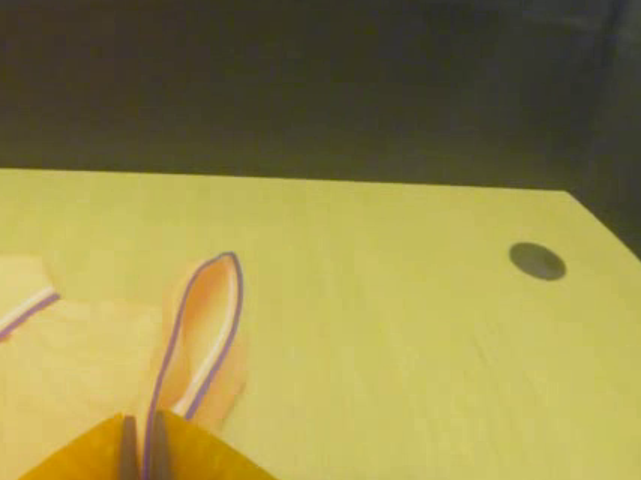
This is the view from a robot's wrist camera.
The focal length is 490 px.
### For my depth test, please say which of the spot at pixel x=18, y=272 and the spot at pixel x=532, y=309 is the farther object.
the spot at pixel x=532, y=309

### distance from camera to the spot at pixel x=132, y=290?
about 28.3 cm

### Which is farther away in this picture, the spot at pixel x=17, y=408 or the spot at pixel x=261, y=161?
the spot at pixel x=261, y=161

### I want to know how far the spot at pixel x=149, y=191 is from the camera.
about 39.8 cm

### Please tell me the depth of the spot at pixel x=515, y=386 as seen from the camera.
about 26.1 cm

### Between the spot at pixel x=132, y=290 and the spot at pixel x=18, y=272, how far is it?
about 7.8 cm

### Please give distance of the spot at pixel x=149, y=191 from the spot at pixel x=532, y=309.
about 33.3 cm

